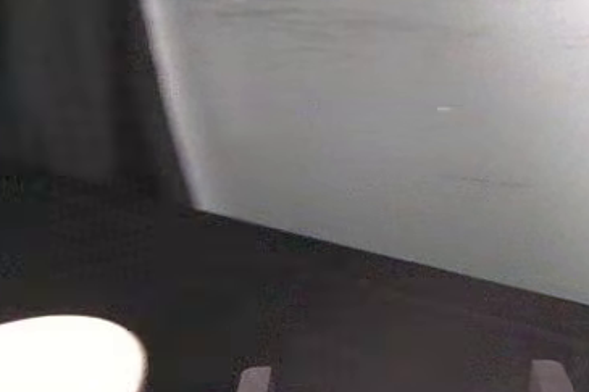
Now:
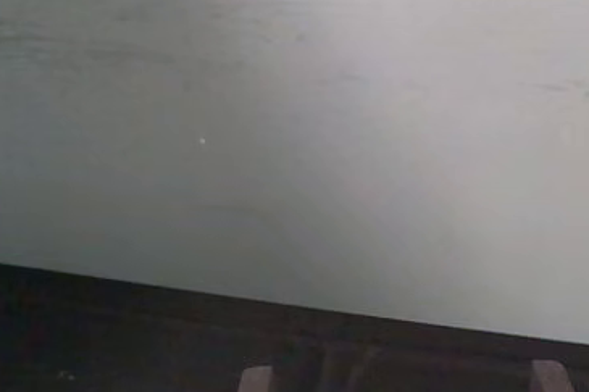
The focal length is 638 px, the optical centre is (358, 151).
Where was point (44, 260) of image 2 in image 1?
[299, 216]
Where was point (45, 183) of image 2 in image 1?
[300, 146]
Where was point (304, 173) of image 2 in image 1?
[549, 143]
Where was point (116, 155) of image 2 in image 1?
[362, 121]
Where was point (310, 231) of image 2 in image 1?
[555, 204]
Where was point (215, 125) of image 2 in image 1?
[457, 92]
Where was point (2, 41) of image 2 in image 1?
[262, 15]
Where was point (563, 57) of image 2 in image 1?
out of view
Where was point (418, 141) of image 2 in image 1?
out of view
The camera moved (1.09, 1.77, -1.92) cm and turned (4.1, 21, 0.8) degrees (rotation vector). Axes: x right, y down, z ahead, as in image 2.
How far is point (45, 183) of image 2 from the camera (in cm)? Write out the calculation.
Same point in image 1: (300, 146)
Lens distortion: small
With the camera's turn undone = (300, 146) rotated by (-4.1, -21, -0.8) degrees = (44, 197)
Shift in y = 197 - 183 = 14 px
Pixels from centre = 197 - 151 = 46 px
Depth = (focal length * move down - pixels from centre * move ahead) / shift = (638 * 1.77 - 46 * (-1.92)) / 14 = (1129.26 - (-88.32)) / 14 = 1217.58 / 14 = 87.0 cm
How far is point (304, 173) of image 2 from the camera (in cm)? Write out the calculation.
Same point in image 1: (549, 143)
Lens distortion: small
With the camera's turn undone = (549, 143) rotated by (-4.1, -21, -0.8) degrees = (310, 188)
Shift in y = 188 - 173 = 15 px
Pixels from centre = 188 - 151 = 37 px
Depth = (focal length * move down - pixels from centre * move ahead) / shift = (638 * 1.77 - 37 * (-1.92)) / 15 = (1129.26 - (-71.04)) / 15 = 1200.3 / 15 = 80.0 cm
